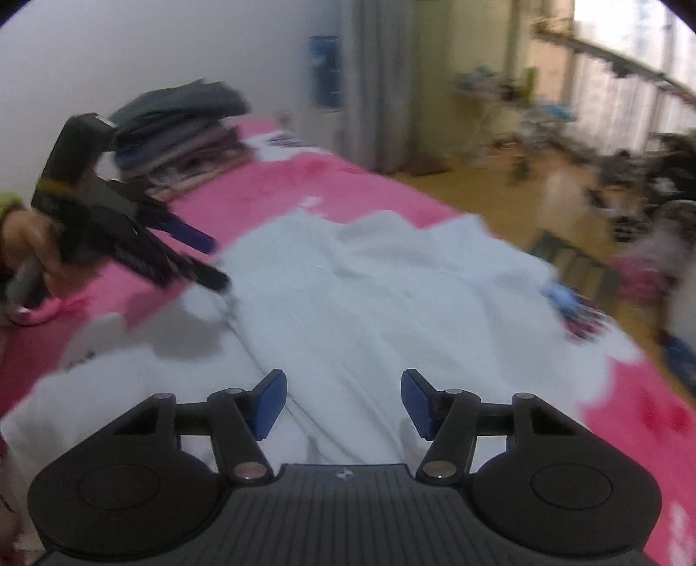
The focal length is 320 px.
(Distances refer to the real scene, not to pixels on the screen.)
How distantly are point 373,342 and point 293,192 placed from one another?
11.29 inches

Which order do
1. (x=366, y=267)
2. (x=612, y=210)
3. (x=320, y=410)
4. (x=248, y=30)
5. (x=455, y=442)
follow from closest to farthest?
1. (x=455, y=442)
2. (x=320, y=410)
3. (x=366, y=267)
4. (x=248, y=30)
5. (x=612, y=210)

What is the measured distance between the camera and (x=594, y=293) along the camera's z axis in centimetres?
60.2

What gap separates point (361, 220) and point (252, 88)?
1357 mm

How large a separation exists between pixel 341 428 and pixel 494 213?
1.405 m

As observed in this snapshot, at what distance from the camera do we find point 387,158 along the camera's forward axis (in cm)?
153.2

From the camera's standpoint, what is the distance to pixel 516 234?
1.241 m

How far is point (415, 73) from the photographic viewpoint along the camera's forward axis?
1367mm

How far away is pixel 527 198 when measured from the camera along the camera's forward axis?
147.9 centimetres

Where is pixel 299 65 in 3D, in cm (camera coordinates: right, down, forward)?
(-23.8, -112.9, 125.8)

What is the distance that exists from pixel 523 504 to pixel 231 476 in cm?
5.5

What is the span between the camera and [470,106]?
5.123 ft

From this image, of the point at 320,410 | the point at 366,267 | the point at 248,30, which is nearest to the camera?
the point at 320,410

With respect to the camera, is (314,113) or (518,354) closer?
(518,354)

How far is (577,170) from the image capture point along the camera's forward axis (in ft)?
6.155

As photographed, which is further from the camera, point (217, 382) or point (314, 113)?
point (314, 113)

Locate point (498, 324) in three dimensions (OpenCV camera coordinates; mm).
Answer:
(128, 20, 257)

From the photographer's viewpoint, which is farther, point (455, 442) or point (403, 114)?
point (403, 114)

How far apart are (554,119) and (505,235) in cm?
74.0

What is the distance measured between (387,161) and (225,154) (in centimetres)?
119.5

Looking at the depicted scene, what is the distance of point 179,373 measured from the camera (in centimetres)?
24.5

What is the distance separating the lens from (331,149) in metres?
1.475

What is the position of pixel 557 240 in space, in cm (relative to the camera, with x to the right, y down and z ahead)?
(56.0, -16.2, 73.2)
